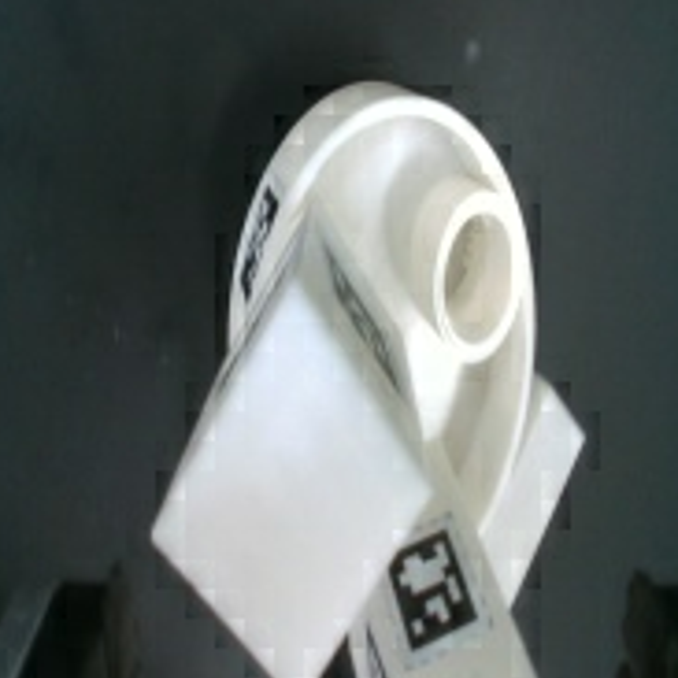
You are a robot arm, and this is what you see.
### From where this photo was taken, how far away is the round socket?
21.4 cm

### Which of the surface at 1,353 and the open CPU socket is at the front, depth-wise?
no open CPU socket visible

